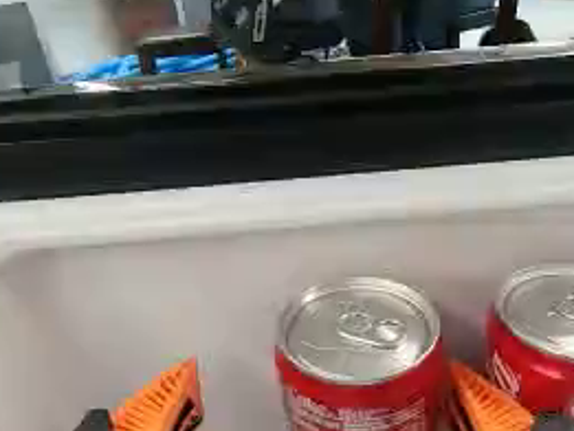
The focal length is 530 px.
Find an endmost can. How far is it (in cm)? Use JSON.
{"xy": [361, 429], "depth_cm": 16.6}
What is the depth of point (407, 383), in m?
0.161
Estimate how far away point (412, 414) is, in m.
0.169
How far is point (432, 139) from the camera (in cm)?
16.9
